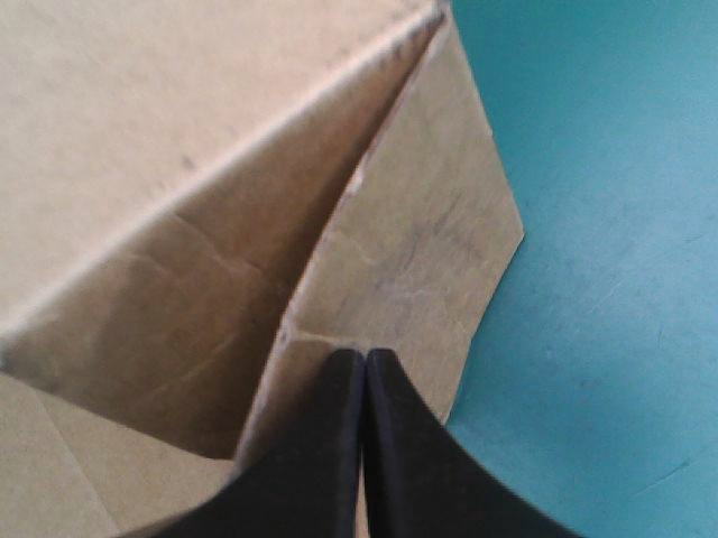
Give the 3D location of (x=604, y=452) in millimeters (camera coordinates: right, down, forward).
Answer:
(107, 91, 244)

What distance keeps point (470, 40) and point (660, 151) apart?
11.4 centimetres

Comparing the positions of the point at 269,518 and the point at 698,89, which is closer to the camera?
the point at 269,518

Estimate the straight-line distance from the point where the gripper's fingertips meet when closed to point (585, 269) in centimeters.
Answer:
17.6

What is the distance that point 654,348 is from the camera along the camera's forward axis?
24.4 cm

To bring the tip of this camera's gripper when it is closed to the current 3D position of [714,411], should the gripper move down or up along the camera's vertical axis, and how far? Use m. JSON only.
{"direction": "down", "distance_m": 0.038}

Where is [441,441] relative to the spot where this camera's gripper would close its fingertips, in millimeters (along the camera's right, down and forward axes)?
(11, -3, -39)

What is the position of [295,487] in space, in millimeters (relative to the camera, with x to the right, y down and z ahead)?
(-8, 31, 70)

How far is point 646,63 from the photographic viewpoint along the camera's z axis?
0.268 metres

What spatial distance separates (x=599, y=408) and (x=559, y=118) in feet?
0.457

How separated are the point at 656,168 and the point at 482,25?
0.388ft

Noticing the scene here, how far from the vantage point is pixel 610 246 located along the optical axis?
259 millimetres

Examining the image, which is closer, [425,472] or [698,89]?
[425,472]

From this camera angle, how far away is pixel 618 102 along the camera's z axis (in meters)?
0.269

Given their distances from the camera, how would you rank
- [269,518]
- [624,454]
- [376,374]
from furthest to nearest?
[624,454] → [376,374] → [269,518]

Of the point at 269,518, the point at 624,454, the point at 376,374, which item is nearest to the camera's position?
the point at 269,518

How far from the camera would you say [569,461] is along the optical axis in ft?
0.815

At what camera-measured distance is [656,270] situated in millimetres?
250

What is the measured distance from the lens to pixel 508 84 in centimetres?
29.1

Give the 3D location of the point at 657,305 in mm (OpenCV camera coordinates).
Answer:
(132, 28, 247)

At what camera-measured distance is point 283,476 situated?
0.072 m

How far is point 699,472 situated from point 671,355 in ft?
0.156

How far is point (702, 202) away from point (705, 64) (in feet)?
0.216

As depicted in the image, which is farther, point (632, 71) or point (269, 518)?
point (632, 71)

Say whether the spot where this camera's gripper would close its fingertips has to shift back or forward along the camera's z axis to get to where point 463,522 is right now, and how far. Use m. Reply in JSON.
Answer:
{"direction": "back", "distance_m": 0.061}

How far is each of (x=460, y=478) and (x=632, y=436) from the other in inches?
8.06

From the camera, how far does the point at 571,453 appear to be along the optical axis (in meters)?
0.249
